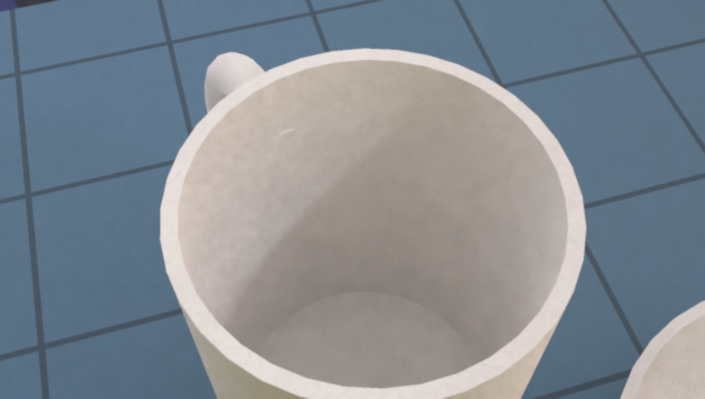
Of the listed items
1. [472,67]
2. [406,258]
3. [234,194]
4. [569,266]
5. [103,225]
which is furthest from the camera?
[472,67]

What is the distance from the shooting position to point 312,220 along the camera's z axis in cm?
20.3

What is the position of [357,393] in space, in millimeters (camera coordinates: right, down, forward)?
(1, 29, 121)

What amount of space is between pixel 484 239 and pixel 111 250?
125 millimetres

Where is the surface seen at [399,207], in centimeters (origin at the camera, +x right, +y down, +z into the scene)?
(1.2, 0.2, 20.1)

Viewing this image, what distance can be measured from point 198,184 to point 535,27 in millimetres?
196

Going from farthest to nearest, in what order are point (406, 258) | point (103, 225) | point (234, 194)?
point (103, 225)
point (406, 258)
point (234, 194)

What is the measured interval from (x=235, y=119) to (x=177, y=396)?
0.105 metres

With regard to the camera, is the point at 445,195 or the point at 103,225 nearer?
the point at 445,195

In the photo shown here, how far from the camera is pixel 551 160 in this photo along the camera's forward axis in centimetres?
14.5

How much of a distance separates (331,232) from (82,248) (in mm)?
91

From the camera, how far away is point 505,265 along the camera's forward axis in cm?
18.3

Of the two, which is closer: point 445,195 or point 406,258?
point 445,195

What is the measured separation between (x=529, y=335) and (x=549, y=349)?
0.115m

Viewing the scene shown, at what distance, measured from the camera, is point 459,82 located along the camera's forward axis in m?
0.157

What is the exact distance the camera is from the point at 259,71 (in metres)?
0.175

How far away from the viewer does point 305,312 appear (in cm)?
23.7

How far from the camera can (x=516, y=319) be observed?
0.182 m

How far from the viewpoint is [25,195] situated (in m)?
0.265

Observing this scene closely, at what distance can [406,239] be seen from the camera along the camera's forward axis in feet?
0.697

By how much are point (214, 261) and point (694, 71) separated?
20.7cm

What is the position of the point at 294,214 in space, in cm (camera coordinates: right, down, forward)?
(-1.4, 0.4, 19.6)
